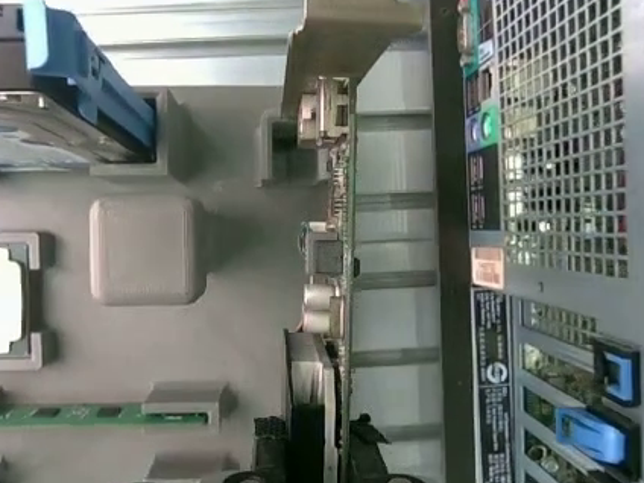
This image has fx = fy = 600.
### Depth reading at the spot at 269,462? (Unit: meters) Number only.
0.120

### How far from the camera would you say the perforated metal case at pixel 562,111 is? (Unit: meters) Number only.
0.201

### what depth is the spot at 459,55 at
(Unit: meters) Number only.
0.289

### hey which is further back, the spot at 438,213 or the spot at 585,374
spot at 438,213

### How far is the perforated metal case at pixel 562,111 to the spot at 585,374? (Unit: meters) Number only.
0.086

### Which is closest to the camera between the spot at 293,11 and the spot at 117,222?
spot at 117,222

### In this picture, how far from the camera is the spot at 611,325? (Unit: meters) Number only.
0.176

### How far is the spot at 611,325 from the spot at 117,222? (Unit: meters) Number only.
0.141

